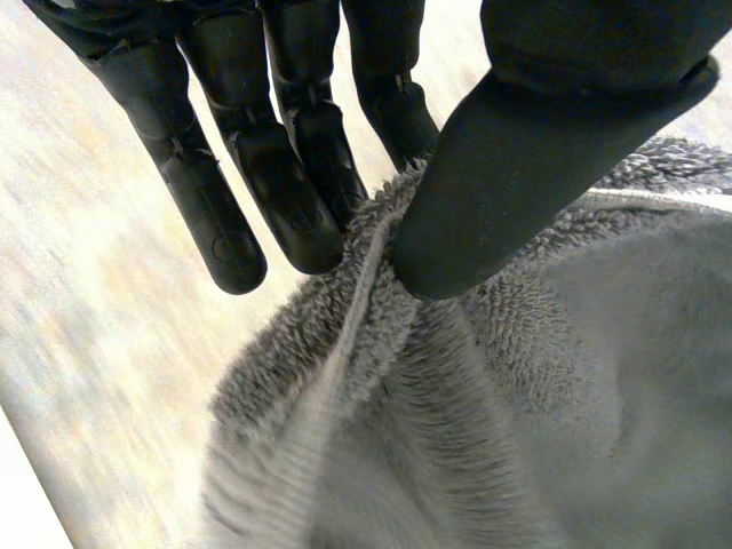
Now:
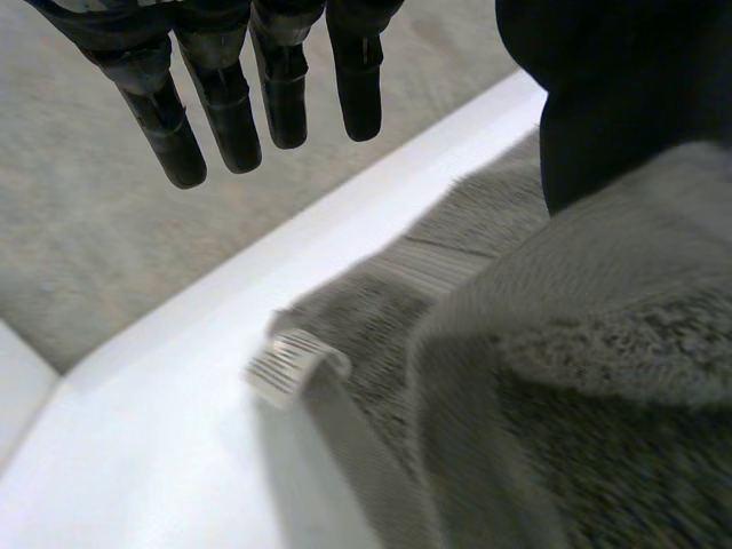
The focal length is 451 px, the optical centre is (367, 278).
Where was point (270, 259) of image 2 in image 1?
out of view
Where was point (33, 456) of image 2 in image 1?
out of view
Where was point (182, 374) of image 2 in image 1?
out of view
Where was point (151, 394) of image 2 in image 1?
out of view
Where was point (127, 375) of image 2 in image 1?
out of view
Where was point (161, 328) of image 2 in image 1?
out of view
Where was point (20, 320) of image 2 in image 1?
out of view
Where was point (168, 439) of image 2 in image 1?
out of view
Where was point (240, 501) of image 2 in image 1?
out of view
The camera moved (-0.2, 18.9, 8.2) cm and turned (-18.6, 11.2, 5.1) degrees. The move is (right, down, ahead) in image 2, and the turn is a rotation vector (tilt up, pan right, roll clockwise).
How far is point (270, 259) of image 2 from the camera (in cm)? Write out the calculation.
Same point in image 1: out of view, so can't triangulate
Depth ≈ 45.6 cm
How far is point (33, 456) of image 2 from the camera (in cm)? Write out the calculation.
Same point in image 1: out of view, so can't triangulate
Depth ≈ 33.3 cm
